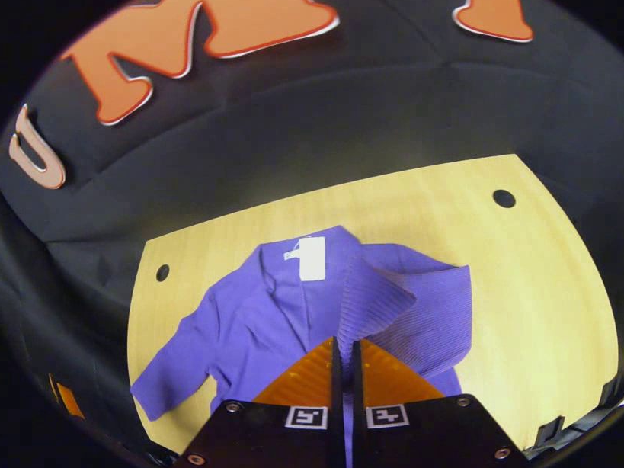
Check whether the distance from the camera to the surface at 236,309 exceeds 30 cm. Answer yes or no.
Yes.
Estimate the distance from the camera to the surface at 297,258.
About 45.4 cm.
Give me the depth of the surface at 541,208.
About 36.1 cm.
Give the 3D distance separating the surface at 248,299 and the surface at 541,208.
About 65.5 cm.
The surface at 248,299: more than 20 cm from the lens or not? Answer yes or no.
Yes.
